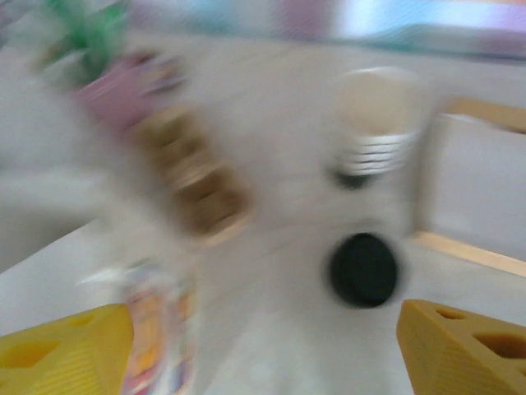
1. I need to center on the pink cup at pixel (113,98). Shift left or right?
Left for the pink cup at pixel (113,98).
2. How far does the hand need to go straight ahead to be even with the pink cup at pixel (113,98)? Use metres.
Estimated 0.382 metres.
